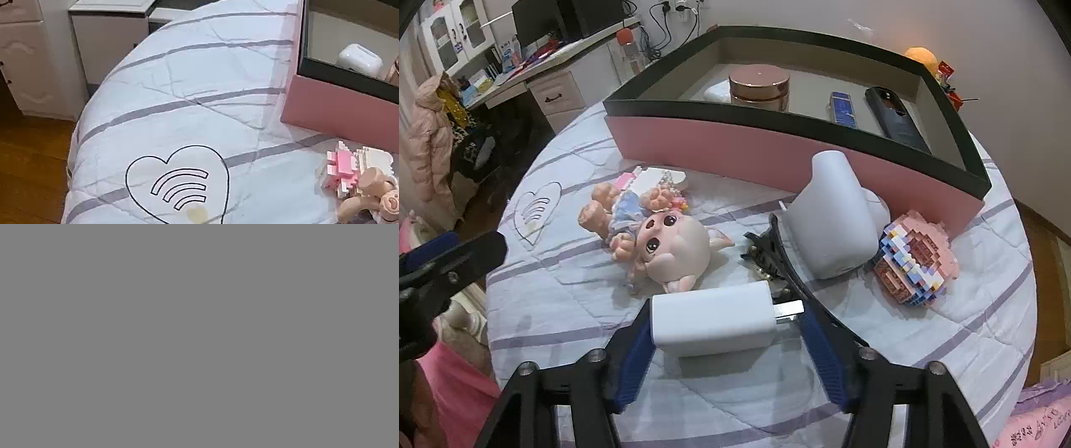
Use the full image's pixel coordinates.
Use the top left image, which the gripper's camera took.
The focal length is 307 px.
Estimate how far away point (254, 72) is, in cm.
26.4
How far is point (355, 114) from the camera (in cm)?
21.0
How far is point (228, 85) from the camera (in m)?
0.25
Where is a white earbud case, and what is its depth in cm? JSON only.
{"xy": [359, 58], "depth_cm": 26.3}
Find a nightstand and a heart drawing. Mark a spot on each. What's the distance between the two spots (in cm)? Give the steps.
Nightstand: at (117, 11), depth: about 87.0 cm
Heart drawing: at (180, 190), depth: about 18.3 cm
Difference across the image: about 58.3 cm
Depth difference = 87.0 - 18.3 = 68.7 cm
Straight-line distance = sqrt(difference across the image^2 + depth difference^2) = sqrt(58.3^2 + 68.7^2) = 90.1 cm
